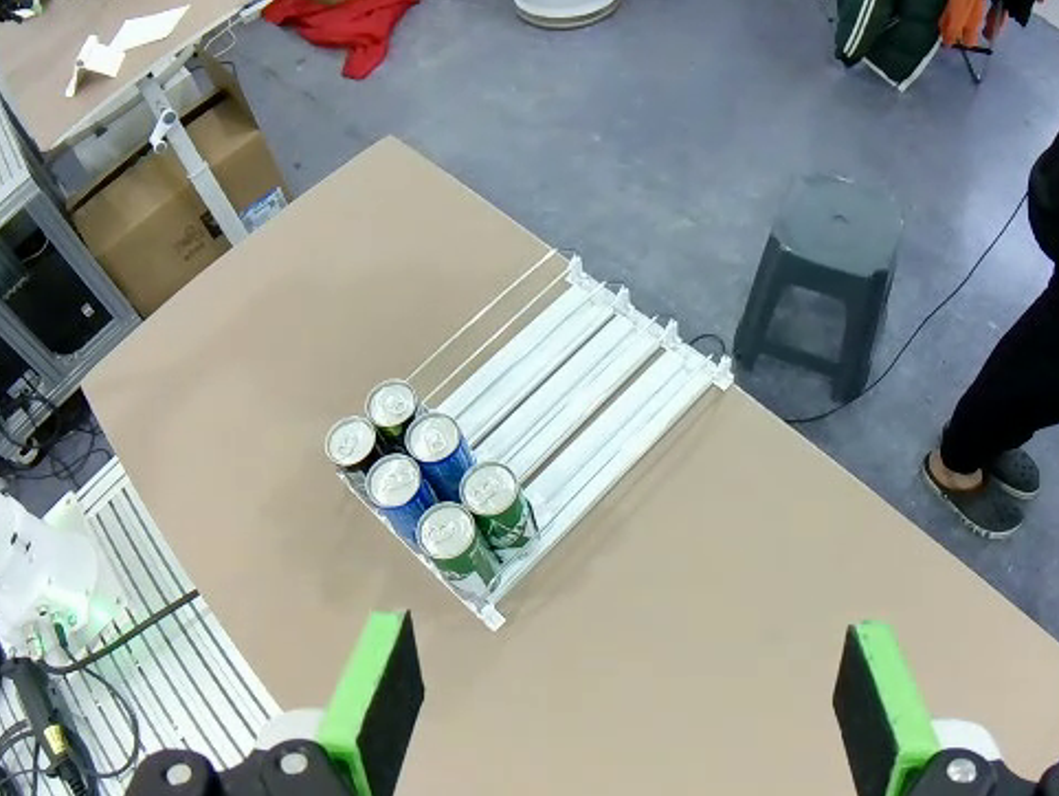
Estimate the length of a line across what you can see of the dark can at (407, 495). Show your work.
True span ≈ 5.0 cm
Endpoints: (384, 515), (426, 479)
Apparent span = √((426 − 384)² + (515 − 479)²) = 55 px
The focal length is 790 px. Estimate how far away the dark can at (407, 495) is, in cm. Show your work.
Distance from the camera = focal length × true span ÷ apparent span = 790 × 5.0 ÷ 55 = 71.8 cm
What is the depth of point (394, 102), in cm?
246.4
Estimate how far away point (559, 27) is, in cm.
260.5
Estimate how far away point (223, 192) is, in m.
1.944
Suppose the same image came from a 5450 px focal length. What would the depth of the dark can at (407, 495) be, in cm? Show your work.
Distance from the camera = focal length × true span ÷ apparent span = 5450 × 5.0 ÷ 55 = 495.5 cm
